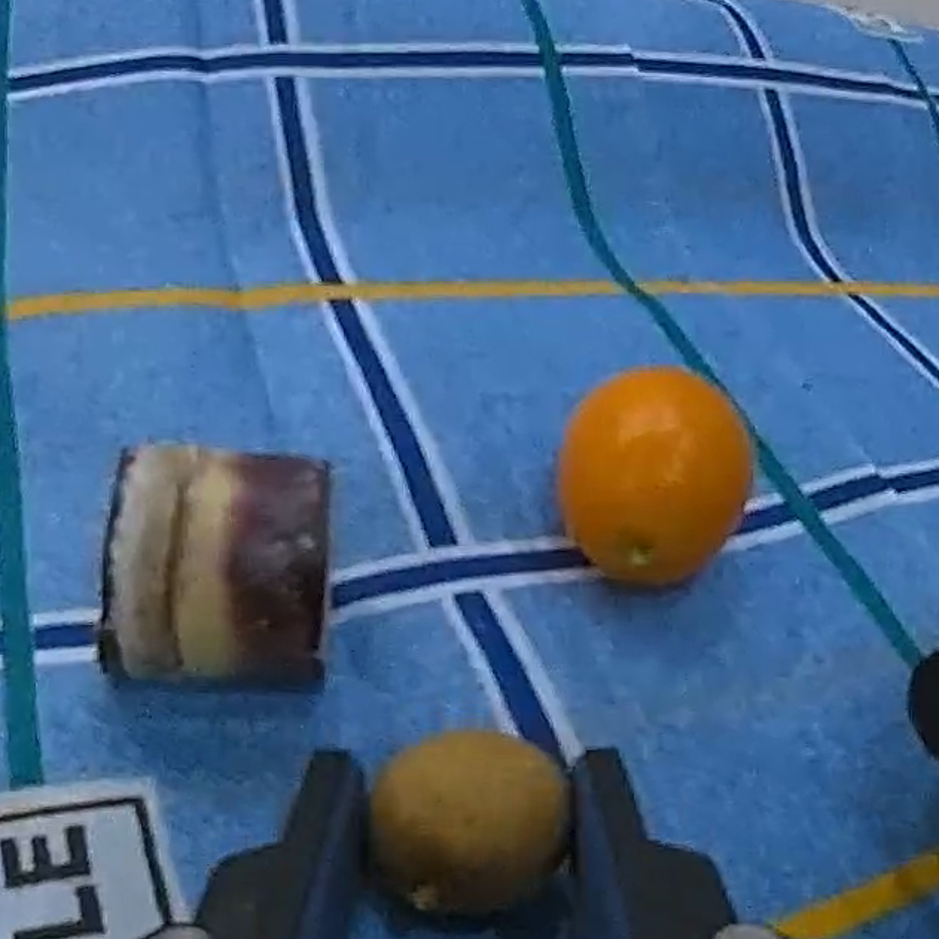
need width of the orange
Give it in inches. 1.4
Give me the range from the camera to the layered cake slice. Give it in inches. 4.7
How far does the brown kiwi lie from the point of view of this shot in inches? 4.2
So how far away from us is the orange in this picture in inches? 5.9
